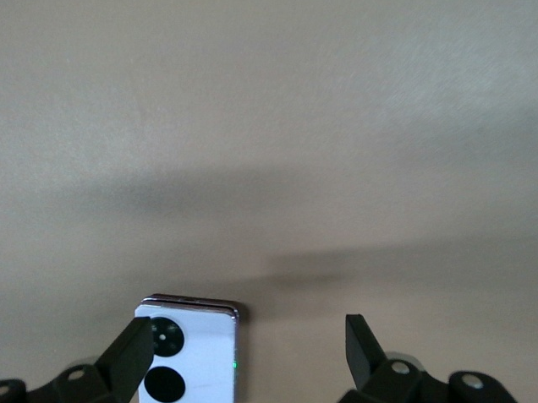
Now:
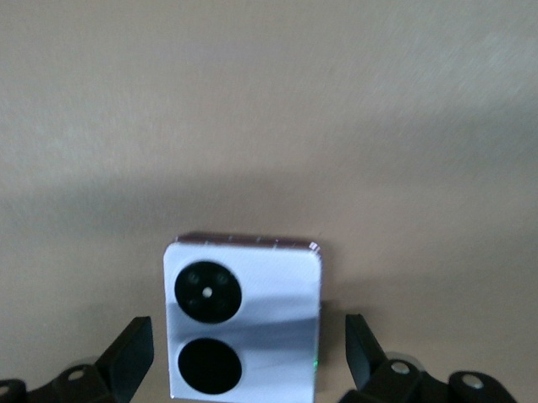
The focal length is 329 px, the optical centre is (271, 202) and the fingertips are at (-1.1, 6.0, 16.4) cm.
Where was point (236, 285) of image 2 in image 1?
[181, 333]
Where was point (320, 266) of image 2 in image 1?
[234, 323]
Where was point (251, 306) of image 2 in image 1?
[191, 347]
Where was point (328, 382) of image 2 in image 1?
[250, 393]
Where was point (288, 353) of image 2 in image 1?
[214, 379]
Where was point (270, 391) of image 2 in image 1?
[202, 402]
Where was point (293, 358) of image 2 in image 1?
[217, 382]
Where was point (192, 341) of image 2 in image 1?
[153, 368]
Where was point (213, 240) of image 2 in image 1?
[167, 302]
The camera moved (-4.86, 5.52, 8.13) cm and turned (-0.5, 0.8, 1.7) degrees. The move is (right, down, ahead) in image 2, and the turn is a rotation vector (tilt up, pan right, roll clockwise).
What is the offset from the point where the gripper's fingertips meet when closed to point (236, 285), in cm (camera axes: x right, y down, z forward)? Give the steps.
In image 1: (181, 333)
Lens distortion: small
With the camera's turn undone = (181, 333) rotated by (0.5, -0.8, -1.7) degrees = (180, 333)
Parallax in x = 180 - 236 = -56 px
Pixels from centre = 180 - 271 = -91 px
Depth = (focal length * move right - pixels from centre * move ahead) / parallax = (329 * (-4.86) - (-91) * 8.13) / (-56) = (-1598.94 - (-739.83)) / (-56) = -859.11 / (-56) = 15.3 cm
Right of the camera = (x - centre x) * depth / focal length = (236 - 271) * 15.3 / 329 = -1.6 cm
Down from the camera = (y - centre y) * depth / focal length = (285 - 202) * 15.3 / 329 = 3.9 cm
From the fingertips = (right, down, depth) - fingertips = (-1.6, 3.9, 15.3) - (-1.1, 6.0, 16.4) = (-0.5, -2.1, -1.1) cm
Is that point where the fingertips would close? no
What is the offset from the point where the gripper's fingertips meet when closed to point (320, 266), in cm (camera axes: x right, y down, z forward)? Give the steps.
In image 1: (234, 323)
Lens distortion: small
With the camera's turn undone = (234, 323) rotated by (0.5, -0.8, -1.7) degrees = (233, 321)
Parallax in x = 233 - 320 = -87 px
Pixels from centre = 233 - 271 = -38 px
Depth = (focal length * move right - pixels from centre * move ahead) / parallax = (329 * (-4.86) - (-38) * 8.13) / (-87) = (-1598.94 - (-308.94)) / (-87) = -1290 / (-87) = 14.8 cm
Right of the camera = (x - centre x) * depth / focal length = (320 - 271) * 14.8 / 329 = 2.2 cm
Down from the camera = (y - centre y) * depth / focal length = (266 - 202) * 14.8 / 329 = 2.9 cm
From the fingertips = (right, down, depth) - fingertips = (2.2, 2.9, 14.8) - (-1.1, 6.0, 16.4) = (3.3, -3.1, -1.6) cm
Is that point where the fingertips would close? no
